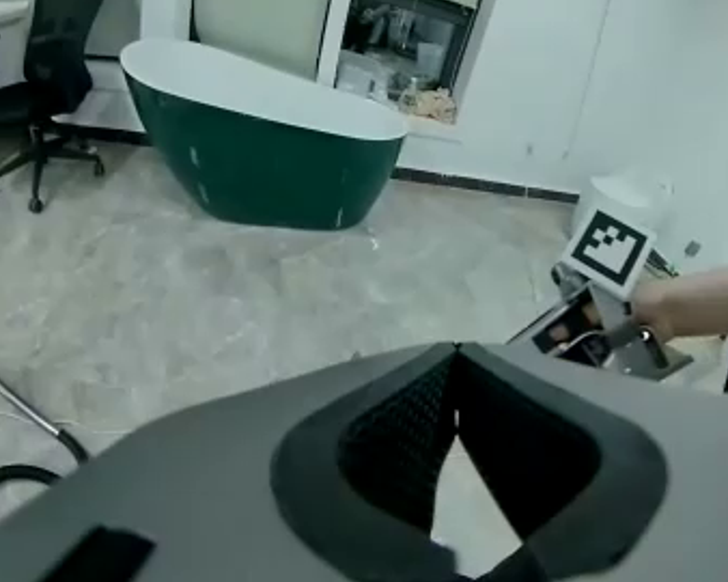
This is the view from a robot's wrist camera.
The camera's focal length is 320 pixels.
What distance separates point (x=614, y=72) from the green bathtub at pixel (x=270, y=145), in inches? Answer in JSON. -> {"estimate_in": 85.8}
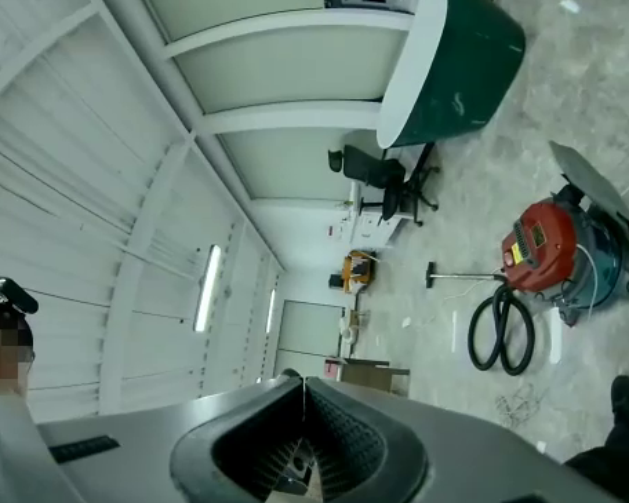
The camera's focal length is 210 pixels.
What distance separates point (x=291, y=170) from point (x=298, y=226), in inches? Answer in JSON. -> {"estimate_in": 56.1}
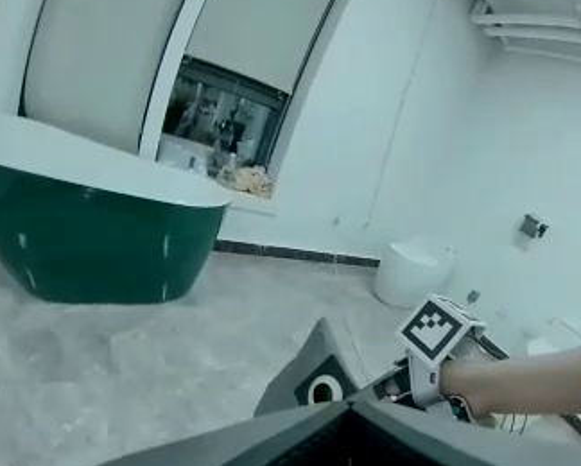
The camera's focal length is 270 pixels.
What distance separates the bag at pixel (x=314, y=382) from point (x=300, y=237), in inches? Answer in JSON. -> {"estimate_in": 70.2}
